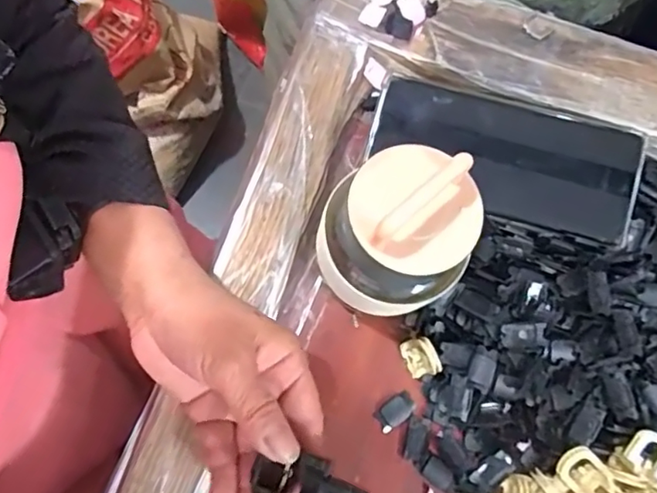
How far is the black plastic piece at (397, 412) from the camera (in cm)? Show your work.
Edge pixels: (379, 422), (412, 399)
Physical size across the view ≈ 2.3 cm
Size in the image = √((412 − 379)² + (422 − 399)²) = 40 px
Focal length ≈ 560 px
Distance = focal length × physical size / size in the image = 560 × 2.3 / 40 = 32.2 cm
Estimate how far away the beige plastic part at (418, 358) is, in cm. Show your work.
Edge pixels: (412, 338), (430, 375)
Physical size across the view ≈ 2.4 cm
Size in the image = √((430 − 412)² + (375 − 338)²) = 41 px
Distance = focal length × physical size / size in the image = 560 × 2.4 / 41 = 32.8 cm
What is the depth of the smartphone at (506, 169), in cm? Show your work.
Edge pixels: (371, 126), (634, 192)
Physical size across the view ≈ 17.1 cm
Size in the image = √((634 − 371)² + (192 − 126)²) = 271 px
Distance = focal length × physical size / size in the image = 560 × 17.1 / 271 = 35.3 cm
